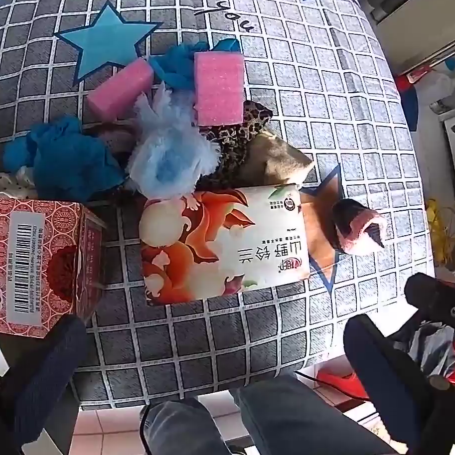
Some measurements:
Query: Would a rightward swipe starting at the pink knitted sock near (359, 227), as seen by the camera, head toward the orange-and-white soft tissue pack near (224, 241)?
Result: no
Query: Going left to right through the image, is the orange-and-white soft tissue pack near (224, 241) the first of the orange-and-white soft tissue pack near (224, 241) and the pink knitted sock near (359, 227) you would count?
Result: yes
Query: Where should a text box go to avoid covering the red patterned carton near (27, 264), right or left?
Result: right
